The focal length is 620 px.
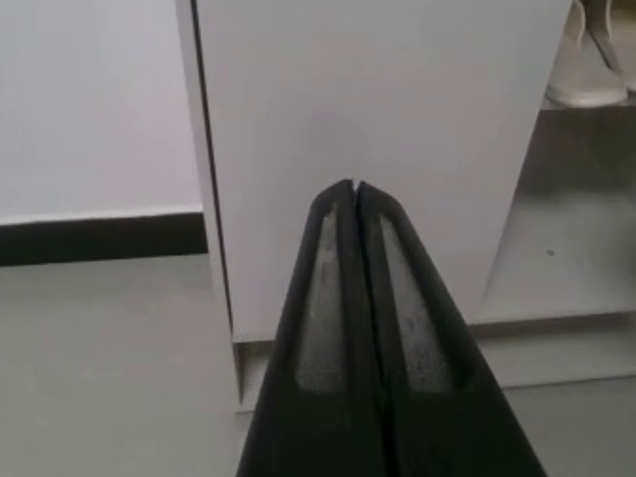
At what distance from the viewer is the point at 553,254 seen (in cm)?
63.1

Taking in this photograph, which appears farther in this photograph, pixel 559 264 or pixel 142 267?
pixel 142 267

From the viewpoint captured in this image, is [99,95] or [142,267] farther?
[142,267]

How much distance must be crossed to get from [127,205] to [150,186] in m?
0.038

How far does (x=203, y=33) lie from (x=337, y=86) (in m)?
0.086

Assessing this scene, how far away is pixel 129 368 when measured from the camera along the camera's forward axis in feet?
2.166

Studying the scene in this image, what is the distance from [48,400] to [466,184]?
476 millimetres

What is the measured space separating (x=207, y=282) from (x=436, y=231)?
0.351m

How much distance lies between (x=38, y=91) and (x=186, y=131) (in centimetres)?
15.1

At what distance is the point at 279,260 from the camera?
46.6cm

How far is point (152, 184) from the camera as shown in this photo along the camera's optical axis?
702 mm

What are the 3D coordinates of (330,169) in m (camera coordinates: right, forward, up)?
(0.008, 0.415, 0.047)

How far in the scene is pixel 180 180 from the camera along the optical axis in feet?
2.313

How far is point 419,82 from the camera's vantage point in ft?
1.254

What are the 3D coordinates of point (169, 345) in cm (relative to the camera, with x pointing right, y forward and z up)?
(-16.4, 67.9, -11.7)

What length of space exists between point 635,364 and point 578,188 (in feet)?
0.660

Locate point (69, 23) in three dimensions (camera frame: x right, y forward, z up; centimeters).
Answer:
(-23.4, 57.0, 20.2)

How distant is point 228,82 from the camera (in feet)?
1.179

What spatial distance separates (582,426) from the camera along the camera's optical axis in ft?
2.090

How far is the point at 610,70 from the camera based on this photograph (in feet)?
1.631
